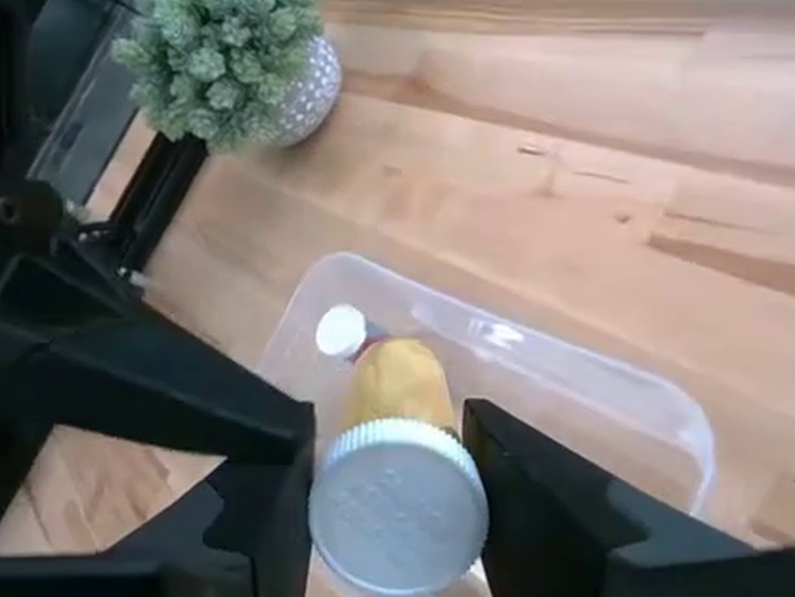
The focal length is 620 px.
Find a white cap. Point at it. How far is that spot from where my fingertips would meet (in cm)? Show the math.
Where the fingertips would meet: pixel (397, 424), depth ≈ 10.9 cm
White cap: pixel (398, 519), depth ≈ 8.7 cm
Ahead = object depth − fingertip depth = 8.7 − 10.9 = -2.2 cm
Right of the fingertips ≈ -0.2 cm
Down from the fingertips ≈ 1.0 cm
Distance = √(ahead² + right² + down²) = √((-2.2)² + (-0.2)² + 1.0²) = 2.4 cm
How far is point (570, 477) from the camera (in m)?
0.074
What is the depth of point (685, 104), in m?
0.301
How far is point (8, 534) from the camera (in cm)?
55.8
